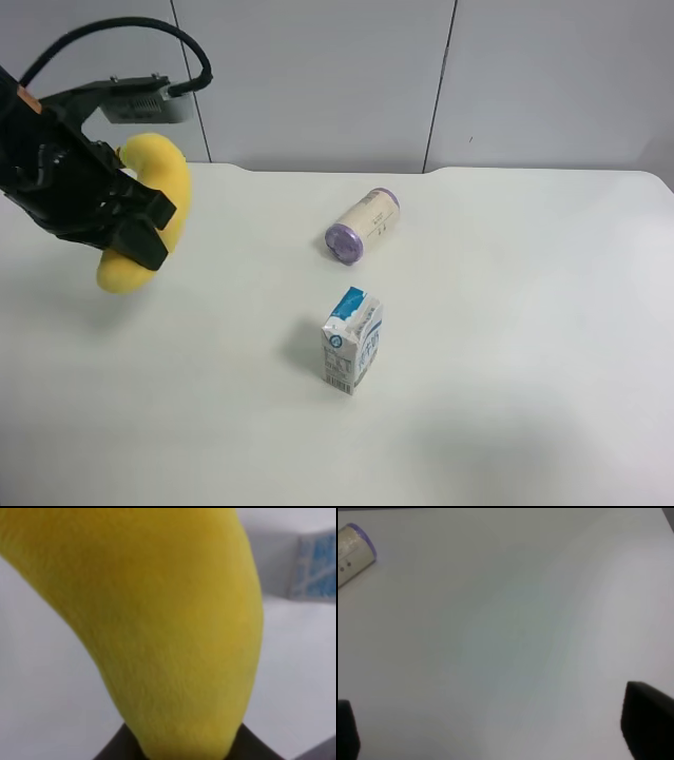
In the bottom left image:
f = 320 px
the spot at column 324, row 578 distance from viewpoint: 26 centimeters
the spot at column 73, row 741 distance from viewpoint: 28 centimeters
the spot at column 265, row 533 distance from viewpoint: 30 centimeters
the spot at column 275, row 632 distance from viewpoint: 32 centimeters
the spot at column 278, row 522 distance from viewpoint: 30 centimeters
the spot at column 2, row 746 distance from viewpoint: 27 centimeters
